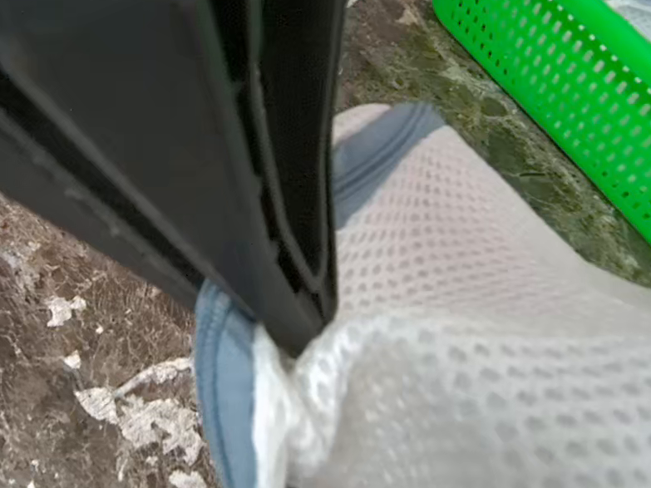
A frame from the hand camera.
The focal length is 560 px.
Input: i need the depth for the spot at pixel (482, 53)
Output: about 37.2 centimetres
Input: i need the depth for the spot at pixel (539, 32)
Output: about 32.2 centimetres
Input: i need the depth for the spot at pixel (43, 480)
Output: about 22.2 centimetres
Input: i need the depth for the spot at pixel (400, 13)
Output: about 39.9 centimetres
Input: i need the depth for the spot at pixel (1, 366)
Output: about 23.6 centimetres
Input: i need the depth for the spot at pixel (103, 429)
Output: about 23.6 centimetres
